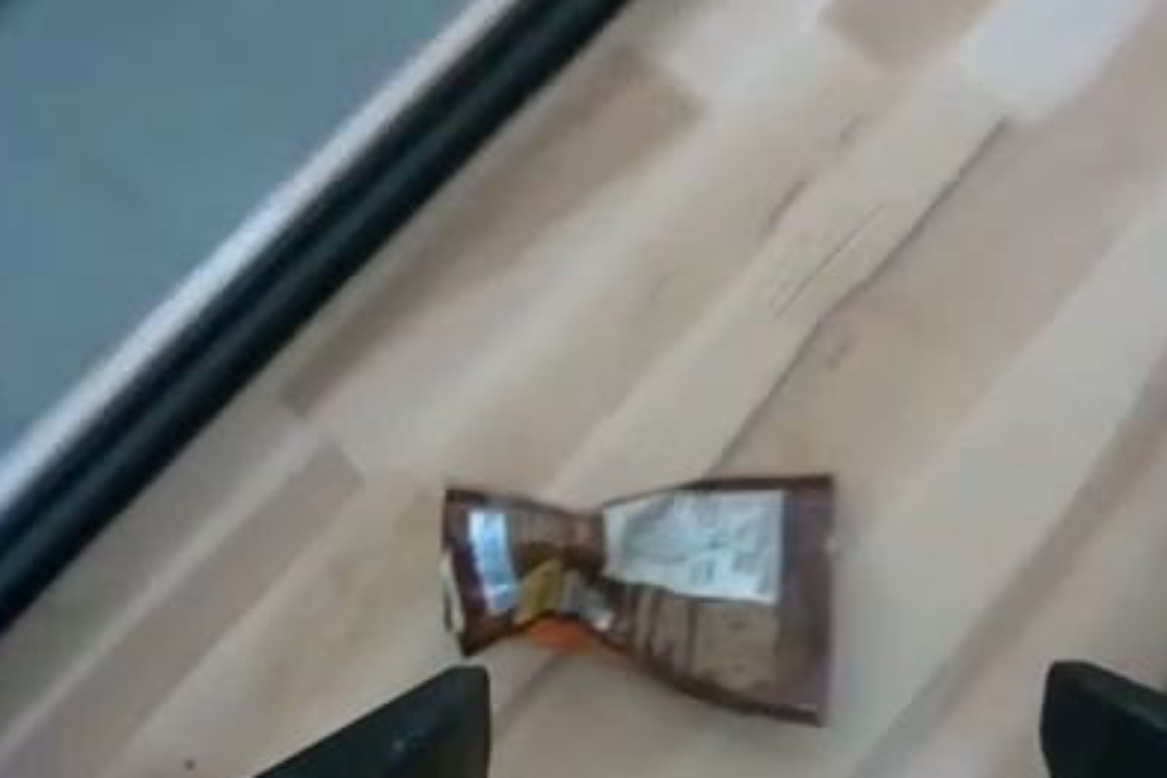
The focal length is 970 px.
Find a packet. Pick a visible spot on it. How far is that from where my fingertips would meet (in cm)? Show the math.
Where the fingertips would meet: at (772, 703), depth ≈ 11.0 cm
Packet: at (651, 598), depth ≈ 28.3 cm
Forward = object depth - fingertip depth = 28.3 - 11.0 = 17.3 cm
Right of the fingertips ≈ -1.9 cm
Down from the fingertips ≈ -0.1 cm
Distance = √(forward² + right² + down²) = √(17.3² + (-1.9)² + (-0.1)²) = 17.4 cm
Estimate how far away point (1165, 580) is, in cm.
30.8
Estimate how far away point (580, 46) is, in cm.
33.4
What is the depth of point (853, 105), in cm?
33.4
